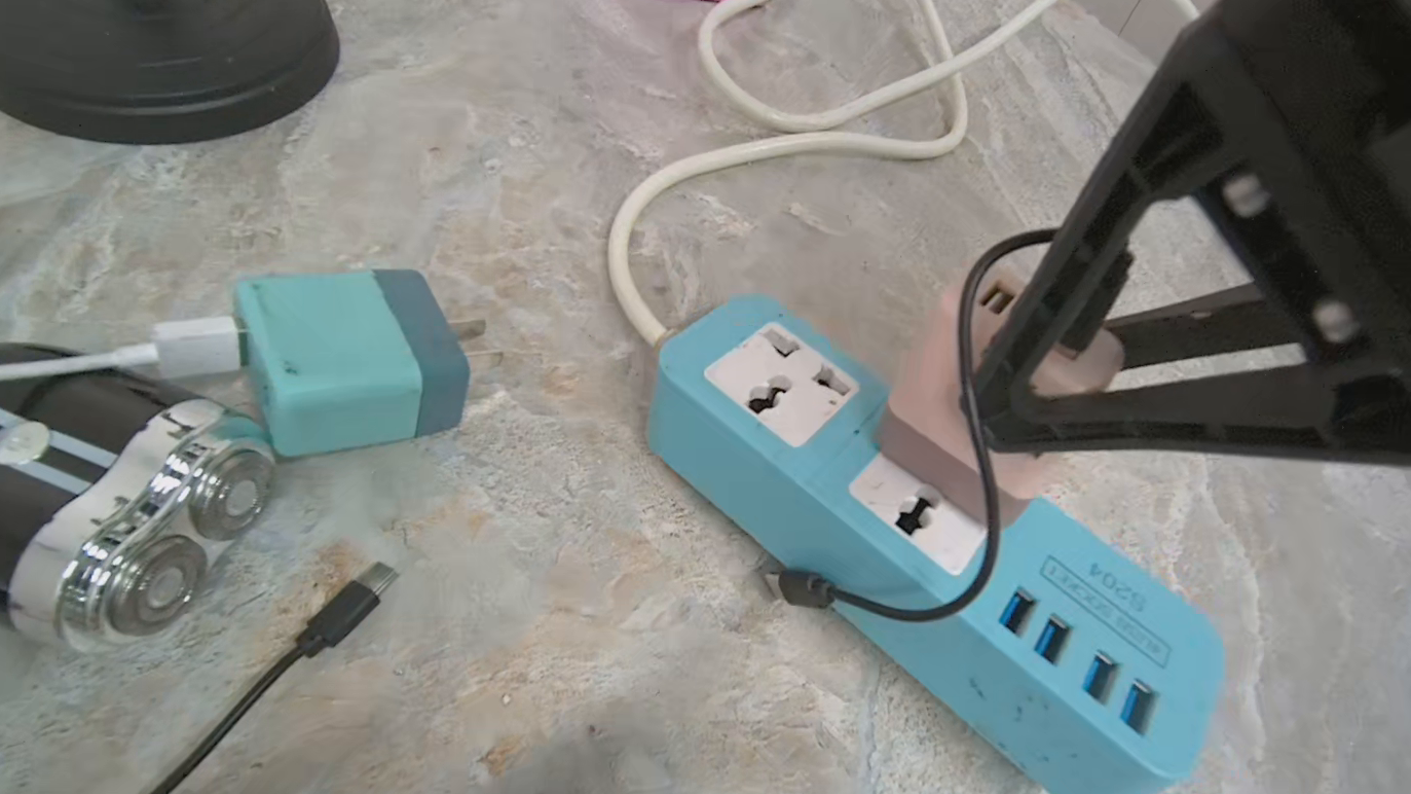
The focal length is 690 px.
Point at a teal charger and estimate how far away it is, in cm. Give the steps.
Location: (360, 367)
Endpoints: (342, 273), (369, 444)
Size in the image = sqrt((369 - 342)^2 + (444 - 273)^2) = 173 px
Real size: about 4.5 cm
Depth = focal length * real size / size in the image = 690 * 4.5 / 173 = 17.9 cm
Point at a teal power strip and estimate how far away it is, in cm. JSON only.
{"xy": [1079, 668], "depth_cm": 17.0}
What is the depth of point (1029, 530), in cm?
18.9
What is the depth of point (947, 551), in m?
0.180
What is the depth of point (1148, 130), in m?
0.113
